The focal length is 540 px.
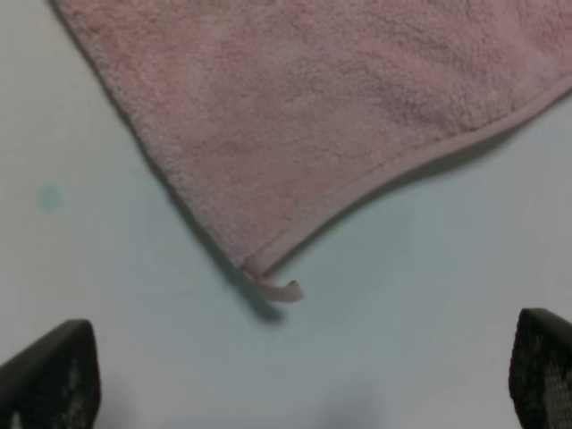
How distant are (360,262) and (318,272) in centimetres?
1.8

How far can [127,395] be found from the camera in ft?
0.659

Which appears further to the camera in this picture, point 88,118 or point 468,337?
point 468,337

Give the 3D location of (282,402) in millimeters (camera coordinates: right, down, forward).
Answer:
(-2, 75, 218)

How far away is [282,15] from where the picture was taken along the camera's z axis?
0.189 metres

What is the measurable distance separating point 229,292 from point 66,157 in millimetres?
74

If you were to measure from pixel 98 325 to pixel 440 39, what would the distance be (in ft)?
0.521

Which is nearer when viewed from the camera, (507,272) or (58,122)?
(58,122)

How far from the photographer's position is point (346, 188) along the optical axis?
7.65 inches

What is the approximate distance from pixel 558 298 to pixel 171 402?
173mm

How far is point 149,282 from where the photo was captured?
19.7 centimetres

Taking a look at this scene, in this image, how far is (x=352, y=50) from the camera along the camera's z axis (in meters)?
0.194

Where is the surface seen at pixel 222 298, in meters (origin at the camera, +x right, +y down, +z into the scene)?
(-0.025, 0.031, 0.205)

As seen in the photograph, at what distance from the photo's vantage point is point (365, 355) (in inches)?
8.86

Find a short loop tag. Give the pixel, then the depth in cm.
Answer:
(284, 290), 18.1 cm

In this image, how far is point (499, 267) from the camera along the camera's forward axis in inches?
9.31

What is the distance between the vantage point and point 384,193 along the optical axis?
21.7 centimetres
